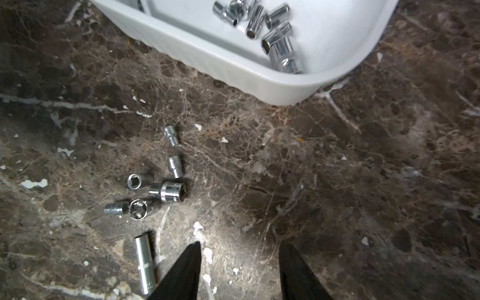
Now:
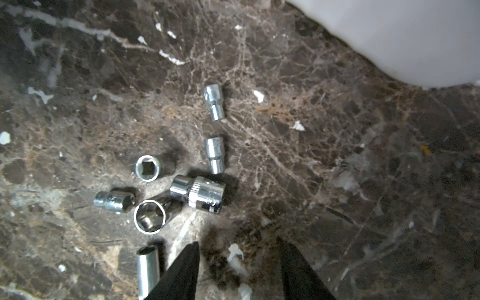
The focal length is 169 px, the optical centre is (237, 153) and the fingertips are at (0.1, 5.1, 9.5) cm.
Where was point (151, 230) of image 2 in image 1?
[140, 218]
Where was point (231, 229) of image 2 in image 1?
[193, 213]
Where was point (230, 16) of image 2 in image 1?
[175, 84]
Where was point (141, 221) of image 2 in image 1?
[134, 214]
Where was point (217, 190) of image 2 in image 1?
[176, 187]
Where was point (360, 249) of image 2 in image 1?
[275, 209]
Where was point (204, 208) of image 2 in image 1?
[170, 199]
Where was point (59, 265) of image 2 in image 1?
[84, 261]
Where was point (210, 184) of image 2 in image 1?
[173, 184]
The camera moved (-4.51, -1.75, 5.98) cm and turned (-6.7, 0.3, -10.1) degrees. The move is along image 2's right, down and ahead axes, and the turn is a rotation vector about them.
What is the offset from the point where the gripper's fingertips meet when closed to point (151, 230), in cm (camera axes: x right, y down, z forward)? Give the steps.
Same point in image 1: (140, 218)
Lens distortion: small
Without the rotation = (140, 218) rotated by (6.7, -0.3, 10.1) degrees = (134, 179)
Shift in y = 179 - 230 = -51 px
Pixels from centre = 179 - 153 = 26 px
Depth = (focal length * move down - pixels from centre * move ahead) / shift = (169 * (-1.75) - 26 * 5.98) / (-51) = (-295.75 - 155.48) / (-51) = -451.23 / (-51) = 8.8 cm
Right of the camera ≈ -4.5 cm
Down from the camera ≈ 3.8 cm
From the fingertips = (right, down, depth) - fingertips = (-4.5, 3.8, 8.8) - (0.1, 5.1, 9.5) = (-4.6, -1.3, -0.7) cm
If I closed now, would that point be between the fingertips? maybe
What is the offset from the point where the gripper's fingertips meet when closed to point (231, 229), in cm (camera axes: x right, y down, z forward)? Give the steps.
Same point in image 1: (193, 213)
Lens distortion: small
Without the rotation = (193, 213) rotated by (6.7, -0.3, 10.1) degrees = (186, 183)
Shift in y = 183 - 229 = -46 px
Pixels from centre = 183 - 153 = 30 px
Depth = (focal length * move down - pixels from centre * move ahead) / shift = (169 * (-1.75) - 30 * 5.98) / (-46) = (-295.75 - 179.4) / (-46) = -475.15 / (-46) = 10.3 cm
Right of the camera ≈ -0.4 cm
Down from the camera ≈ 4.4 cm
From the fingertips = (right, down, depth) - fingertips = (-0.4, 4.4, 10.3) - (0.1, 5.1, 9.5) = (-0.5, -0.7, 0.8) cm
If I closed now, would that point be between the fingertips? maybe
